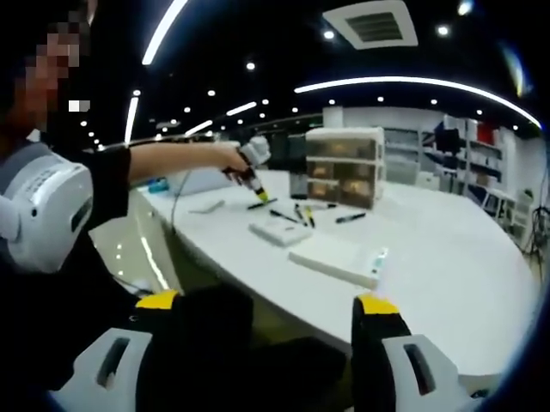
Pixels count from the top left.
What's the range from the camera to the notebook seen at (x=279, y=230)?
0.35 m
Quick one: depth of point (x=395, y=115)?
3.70 m
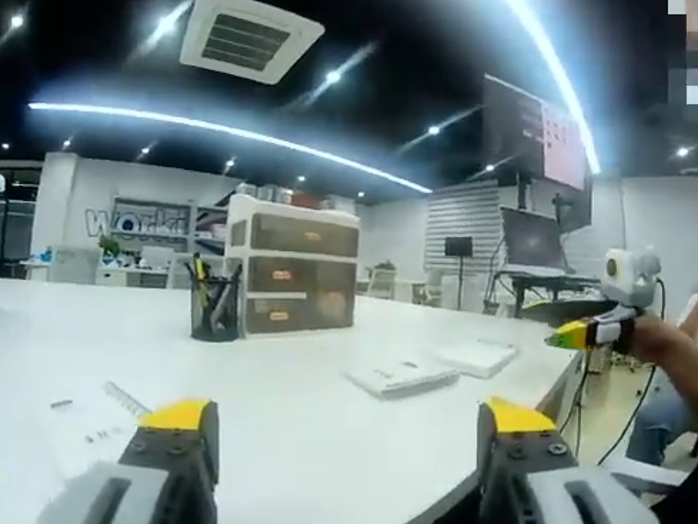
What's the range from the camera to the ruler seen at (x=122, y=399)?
0.17 m
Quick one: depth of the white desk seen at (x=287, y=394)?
0.27 m
